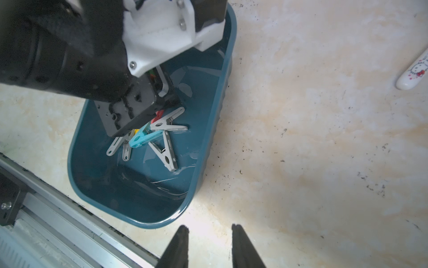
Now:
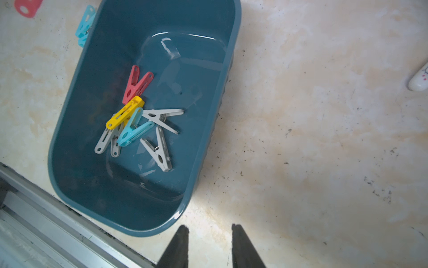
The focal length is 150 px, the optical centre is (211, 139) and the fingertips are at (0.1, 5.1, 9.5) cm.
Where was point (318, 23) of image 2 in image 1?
[310, 31]
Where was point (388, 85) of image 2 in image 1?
[377, 85]
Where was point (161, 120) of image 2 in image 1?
[168, 124]
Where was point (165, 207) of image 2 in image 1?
[170, 203]
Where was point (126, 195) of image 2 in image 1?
[134, 194]
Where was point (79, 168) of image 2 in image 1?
[93, 169]
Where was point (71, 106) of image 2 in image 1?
[88, 113]
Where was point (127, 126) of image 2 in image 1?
[139, 131]
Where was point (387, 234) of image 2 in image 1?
[382, 227]
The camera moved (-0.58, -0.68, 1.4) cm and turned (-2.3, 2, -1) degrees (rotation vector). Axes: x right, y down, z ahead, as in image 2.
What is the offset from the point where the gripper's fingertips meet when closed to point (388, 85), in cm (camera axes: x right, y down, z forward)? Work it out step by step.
Same point in image 1: (377, 85)
Lens distortion: small
Corrected for the turn = (377, 85) rotated by (2.3, -2, 1) degrees = (369, 83)
Parallax in x = 369 - 388 = -19 px
Pixels from centre = 369 - 211 = 158 px
Depth = (focal length * move right - pixels from centre * move ahead) / parallax = (150 * (-0.58) - 158 * 1.4) / (-19) = (-87 - 221.2) / (-19) = -308.2 / (-19) = 16.2 cm
Right of the camera: about 19.2 cm
Down from the camera: about -5.4 cm
From the fingertips = (right, down, depth) - fingertips = (19.2, -5.4, 16.2) - (0.1, 5.1, 9.5) = (19.1, -10.5, 6.7) cm
Would the fingertips close on that exact spot? no
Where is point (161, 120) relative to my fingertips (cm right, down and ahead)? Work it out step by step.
Same point in image 1: (168, 124)
Lens distortion: small
Corrected for the turn = (168, 124) rotated by (2.3, -2, 1) degrees = (162, 117)
Parallax in y = 117 - 120 = -3 px, too small to triangulate
Estimated depth: about 20.0 cm
Right of the camera: about -6.6 cm
Down from the camera: about -2.3 cm
From the fingertips = (right, down, depth) - fingertips = (-6.6, -2.3, 20.0) - (0.1, 5.1, 9.5) = (-6.7, -7.4, 10.5) cm
Would the fingertips close on that exact spot? no
